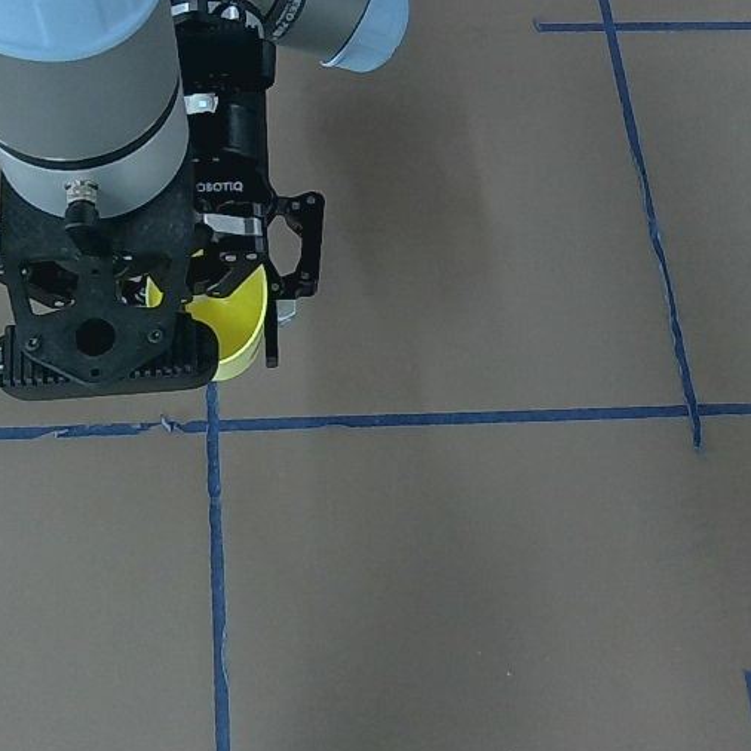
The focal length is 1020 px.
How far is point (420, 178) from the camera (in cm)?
93.7
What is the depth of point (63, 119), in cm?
33.1
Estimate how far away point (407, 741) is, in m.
0.743
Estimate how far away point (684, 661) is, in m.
0.773
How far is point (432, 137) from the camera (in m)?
0.960
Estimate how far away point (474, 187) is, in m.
0.938
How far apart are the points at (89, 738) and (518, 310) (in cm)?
48.4
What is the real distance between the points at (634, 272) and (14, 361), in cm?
67.5
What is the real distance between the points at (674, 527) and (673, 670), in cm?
10.9
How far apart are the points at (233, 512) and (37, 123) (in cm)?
52.5
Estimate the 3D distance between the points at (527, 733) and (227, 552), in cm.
25.7
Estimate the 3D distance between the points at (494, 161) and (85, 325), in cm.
65.0
